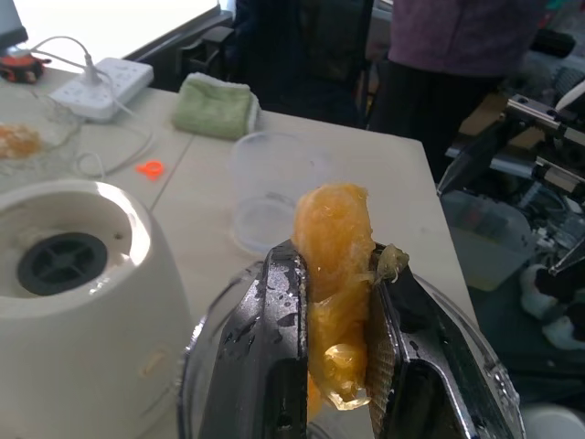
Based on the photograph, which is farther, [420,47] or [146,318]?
[420,47]

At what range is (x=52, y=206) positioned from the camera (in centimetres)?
22.6

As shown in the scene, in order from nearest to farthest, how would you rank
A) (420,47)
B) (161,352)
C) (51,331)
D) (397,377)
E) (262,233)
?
1. (397,377)
2. (51,331)
3. (161,352)
4. (262,233)
5. (420,47)

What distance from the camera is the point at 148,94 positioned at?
65.0cm

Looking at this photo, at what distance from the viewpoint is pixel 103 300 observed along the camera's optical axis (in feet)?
0.605

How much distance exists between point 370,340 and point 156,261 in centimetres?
16.9

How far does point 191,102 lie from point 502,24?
0.761 metres

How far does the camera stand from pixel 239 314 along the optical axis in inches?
2.63

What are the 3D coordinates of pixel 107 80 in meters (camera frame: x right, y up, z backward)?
(-0.303, 0.233, -0.605)

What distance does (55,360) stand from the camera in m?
0.184

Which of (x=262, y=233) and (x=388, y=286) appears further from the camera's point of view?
(x=262, y=233)

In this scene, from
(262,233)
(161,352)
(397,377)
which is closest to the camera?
(397,377)

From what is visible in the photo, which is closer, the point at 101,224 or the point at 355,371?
the point at 355,371

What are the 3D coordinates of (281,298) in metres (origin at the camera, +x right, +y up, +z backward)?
(-0.001, -0.015, -0.066)

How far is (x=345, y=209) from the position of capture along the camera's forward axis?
0.079 m

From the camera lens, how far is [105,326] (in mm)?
189

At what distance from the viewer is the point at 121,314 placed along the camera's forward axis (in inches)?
7.63

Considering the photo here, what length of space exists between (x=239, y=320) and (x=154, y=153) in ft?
1.670

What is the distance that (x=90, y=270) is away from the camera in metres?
0.212

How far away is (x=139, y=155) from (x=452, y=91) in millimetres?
787

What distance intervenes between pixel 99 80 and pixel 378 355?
67.2cm

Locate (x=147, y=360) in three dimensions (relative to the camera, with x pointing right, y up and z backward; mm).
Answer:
(-87, -88, -223)

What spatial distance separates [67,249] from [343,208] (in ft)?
0.671
